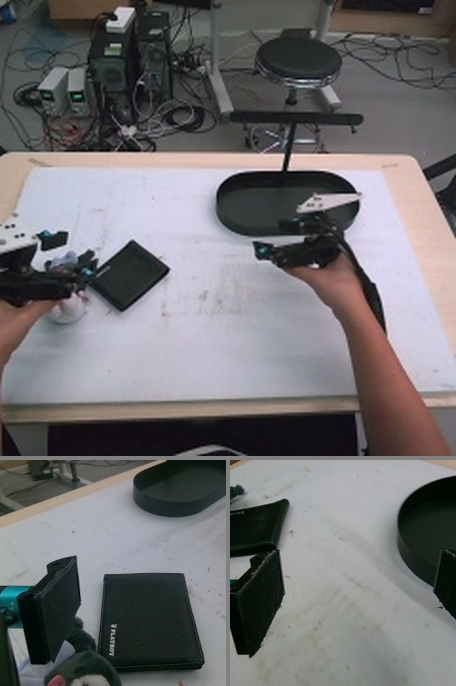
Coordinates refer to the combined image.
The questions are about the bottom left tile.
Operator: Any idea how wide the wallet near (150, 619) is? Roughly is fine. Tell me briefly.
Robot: 9cm wide.
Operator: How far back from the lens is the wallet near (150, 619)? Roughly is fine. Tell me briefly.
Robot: The camera is 22cm from the wallet near (150, 619).
